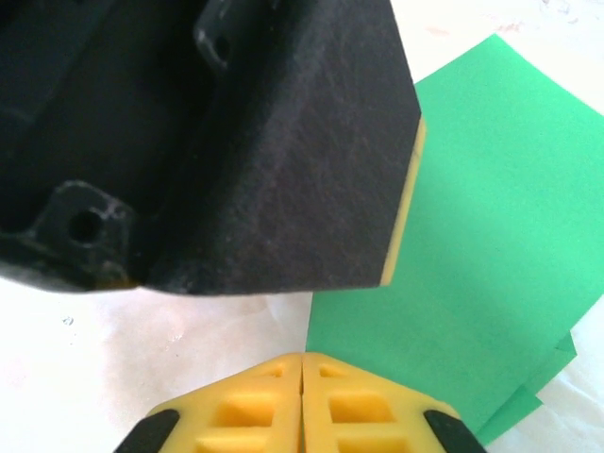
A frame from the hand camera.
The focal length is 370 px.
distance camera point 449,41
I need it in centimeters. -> 30cm.
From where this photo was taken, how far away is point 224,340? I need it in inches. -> Its depth is about 5in.
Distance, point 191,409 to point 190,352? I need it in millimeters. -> I'd say 77mm.
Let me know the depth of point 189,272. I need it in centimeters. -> Around 4cm.
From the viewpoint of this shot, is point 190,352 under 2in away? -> no
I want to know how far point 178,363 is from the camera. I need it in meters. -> Somewhere near 0.13m.
